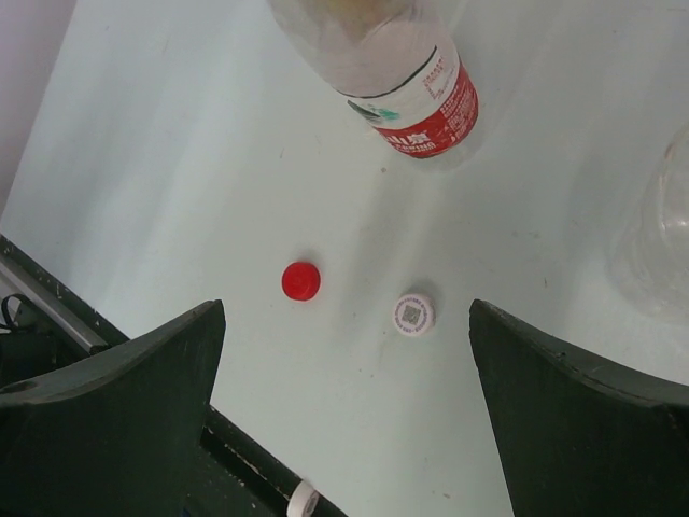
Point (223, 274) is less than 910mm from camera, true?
yes
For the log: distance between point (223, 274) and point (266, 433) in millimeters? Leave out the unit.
147
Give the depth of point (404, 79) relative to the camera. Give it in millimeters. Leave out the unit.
186
